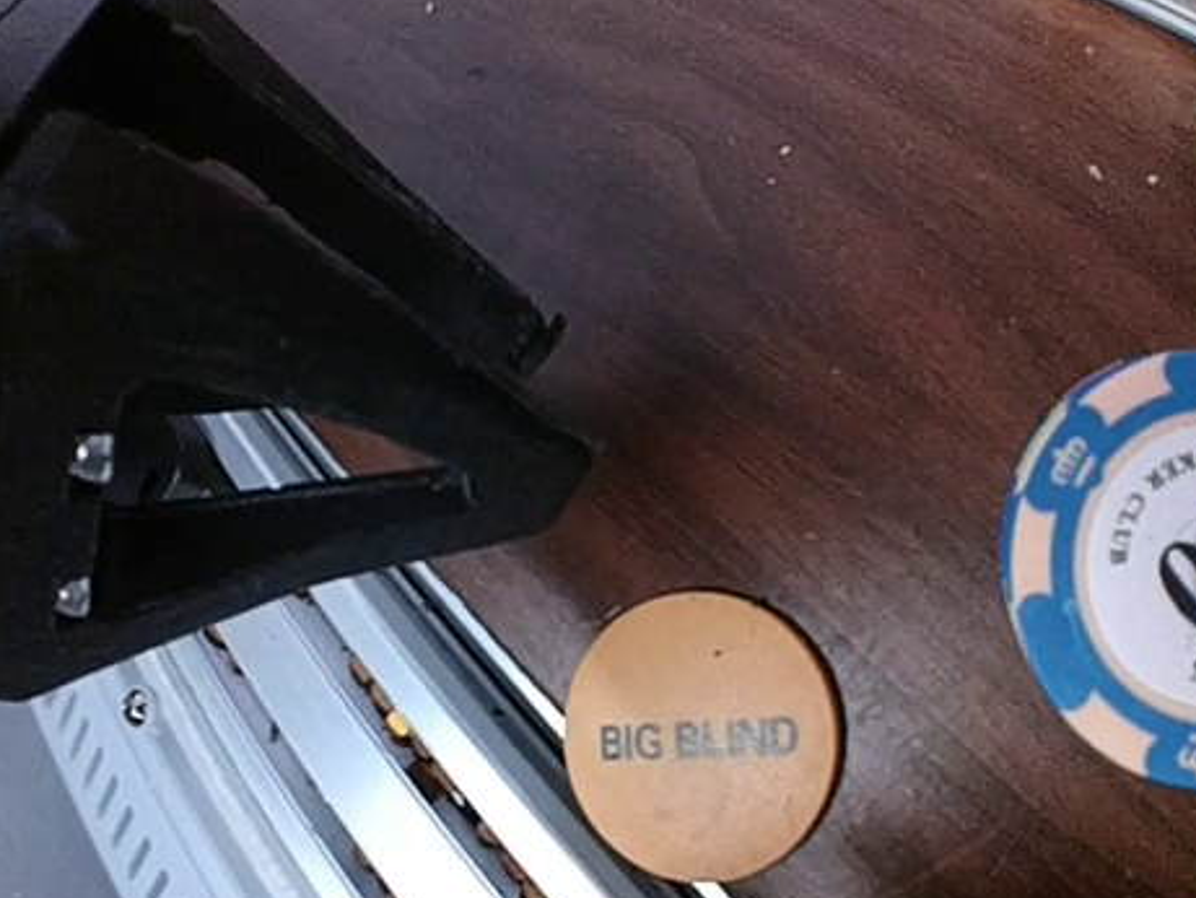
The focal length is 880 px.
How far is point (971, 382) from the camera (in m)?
0.127
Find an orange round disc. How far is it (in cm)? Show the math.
Position in the image: (706, 730)
Opposite edges: (705, 593), (705, 878)
Size in pixels = 878 - 593 = 285 px
Actual size: about 4.7 cm
Distance from the camera = focal length * actual size / size in pixels = 880 * 4.7 / 285 = 14.5 cm
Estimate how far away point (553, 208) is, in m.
0.168
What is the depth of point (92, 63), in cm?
8.0
